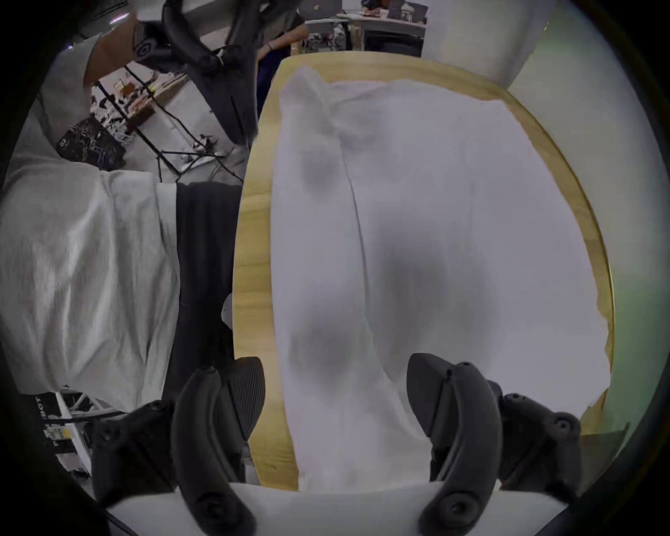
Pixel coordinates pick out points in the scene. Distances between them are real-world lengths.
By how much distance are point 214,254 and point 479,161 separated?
386 millimetres

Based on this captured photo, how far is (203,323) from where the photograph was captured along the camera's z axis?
0.758 ft

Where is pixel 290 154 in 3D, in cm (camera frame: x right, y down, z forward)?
(-5.0, -12.8, 19.6)

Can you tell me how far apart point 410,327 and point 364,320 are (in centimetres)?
3.7

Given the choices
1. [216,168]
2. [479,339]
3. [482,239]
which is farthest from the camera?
[216,168]

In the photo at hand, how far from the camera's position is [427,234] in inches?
6.38

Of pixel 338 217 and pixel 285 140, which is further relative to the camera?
pixel 285 140

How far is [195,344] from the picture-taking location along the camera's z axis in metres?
0.216

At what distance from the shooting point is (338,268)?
0.157 meters

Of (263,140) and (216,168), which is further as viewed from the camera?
(216,168)

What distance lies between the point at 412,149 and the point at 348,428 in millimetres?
282

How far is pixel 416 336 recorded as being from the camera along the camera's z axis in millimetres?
139

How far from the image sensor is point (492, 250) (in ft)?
0.507

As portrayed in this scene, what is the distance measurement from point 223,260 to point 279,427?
23.4 cm

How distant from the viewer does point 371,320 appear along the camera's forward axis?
14.5 cm

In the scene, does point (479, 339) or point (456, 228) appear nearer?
point (479, 339)

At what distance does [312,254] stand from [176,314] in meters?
0.211

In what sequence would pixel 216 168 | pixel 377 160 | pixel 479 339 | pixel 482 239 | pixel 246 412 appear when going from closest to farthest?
pixel 246 412
pixel 479 339
pixel 482 239
pixel 377 160
pixel 216 168

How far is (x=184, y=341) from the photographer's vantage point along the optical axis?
205 millimetres

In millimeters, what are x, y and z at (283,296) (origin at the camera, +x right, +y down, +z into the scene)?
(-41, 22, 154)

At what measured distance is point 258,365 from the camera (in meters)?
0.098

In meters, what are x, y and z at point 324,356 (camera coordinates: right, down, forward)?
(-0.008, 0.066, 0.139)

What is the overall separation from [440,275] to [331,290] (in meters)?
0.092
